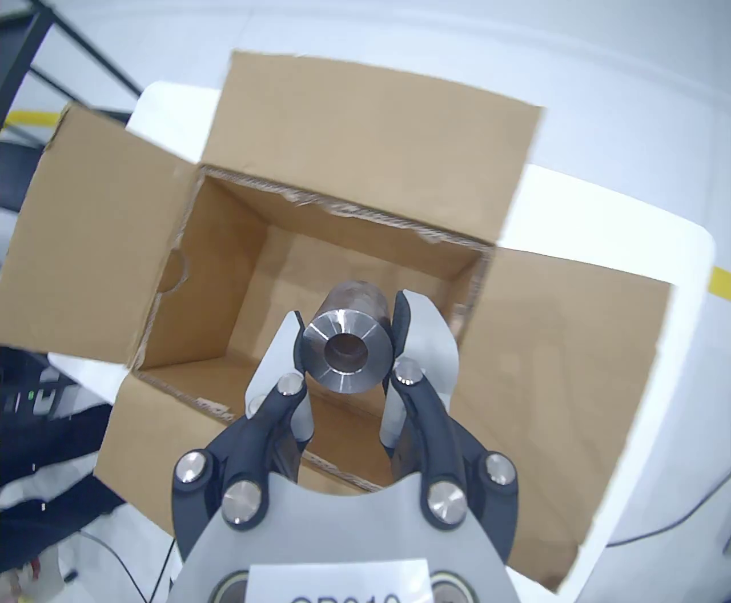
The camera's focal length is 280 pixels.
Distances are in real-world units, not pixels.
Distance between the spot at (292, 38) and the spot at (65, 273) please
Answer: 1.522 m
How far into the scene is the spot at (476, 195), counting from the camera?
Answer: 0.230 m
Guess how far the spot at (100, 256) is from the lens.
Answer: 0.256 m
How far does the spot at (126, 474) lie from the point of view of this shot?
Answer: 0.253 m
